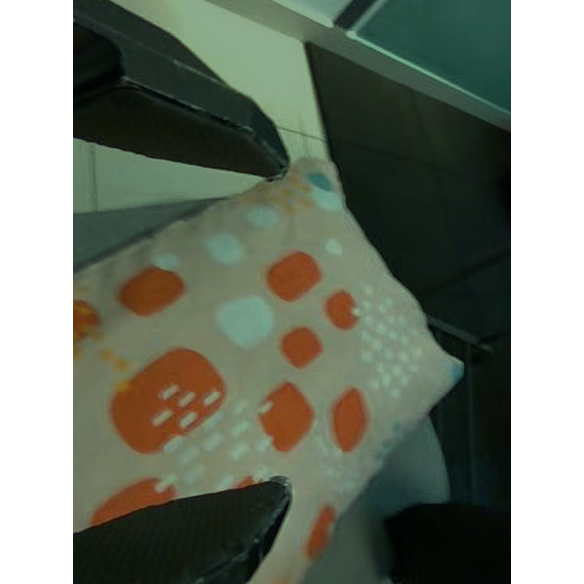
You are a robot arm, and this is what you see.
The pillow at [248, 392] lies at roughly 0.447m from the camera.
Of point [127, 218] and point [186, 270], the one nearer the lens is point [186, 270].
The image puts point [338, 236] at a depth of 0.618m.
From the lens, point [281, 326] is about 0.496m away.
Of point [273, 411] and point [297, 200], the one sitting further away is point [297, 200].
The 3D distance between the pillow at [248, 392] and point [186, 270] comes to 0.125m.
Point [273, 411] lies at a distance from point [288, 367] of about 0.046m.
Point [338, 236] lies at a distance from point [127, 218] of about 0.241m.
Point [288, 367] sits 0.482m from the camera.
